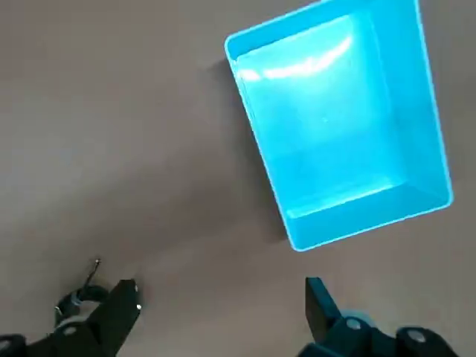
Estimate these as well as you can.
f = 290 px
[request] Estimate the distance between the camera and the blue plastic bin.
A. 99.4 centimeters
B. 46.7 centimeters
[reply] B
